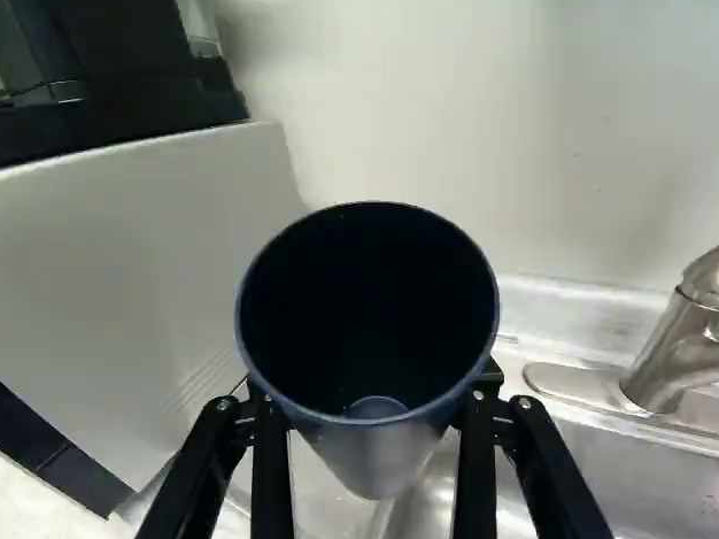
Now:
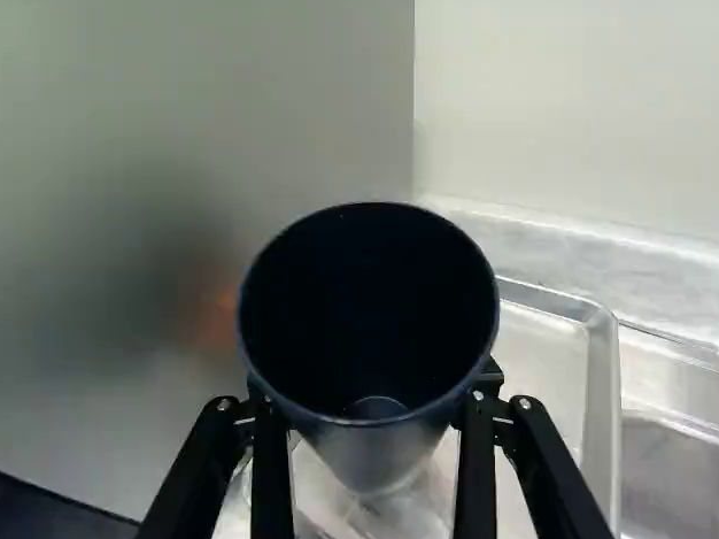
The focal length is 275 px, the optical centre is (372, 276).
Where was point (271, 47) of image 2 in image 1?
[185, 199]
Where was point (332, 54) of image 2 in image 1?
[225, 191]
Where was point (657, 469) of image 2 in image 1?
hidden
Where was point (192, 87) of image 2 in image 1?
[142, 228]
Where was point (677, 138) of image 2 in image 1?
[456, 211]
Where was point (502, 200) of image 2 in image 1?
hidden
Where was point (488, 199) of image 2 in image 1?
hidden
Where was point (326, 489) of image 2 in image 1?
hidden
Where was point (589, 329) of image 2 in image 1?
hidden
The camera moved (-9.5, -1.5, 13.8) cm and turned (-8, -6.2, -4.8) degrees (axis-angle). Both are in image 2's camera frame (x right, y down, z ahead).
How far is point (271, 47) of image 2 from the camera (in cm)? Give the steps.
Same point in image 1: (185, 199)
Lens distortion: small
With the camera's turn undone = (185, 199) rotated by (8, 6.2, 4.8) degrees = (226, 148)
Parallax in y = 148 - 47 = 101 px
Pixels from centre = 148 - 276 = -128 px
Depth = (focal length * move down - pixels from centre * move ahead) / parallax = (275 * (-1.5) - (-128) * 13.8) / 101 = (-412.5 - (-1766.4)) / 101 = 1353.9 / 101 = 13.4 cm
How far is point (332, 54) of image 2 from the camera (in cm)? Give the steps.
Same point in image 1: (225, 191)
Lens distortion: small
With the camera's turn undone = (225, 191) rotated by (8, 6.2, 4.8) degrees = (263, 141)
Parallax in y = 141 - 54 = 87 px
Pixels from centre = 141 - 276 = -135 px
Depth = (focal length * move down - pixels from centre * move ahead) / parallax = (275 * (-1.5) - (-135) * 13.8) / 87 = (-412.5 - (-1863)) / 87 = 1450.5 / 87 = 16.7 cm
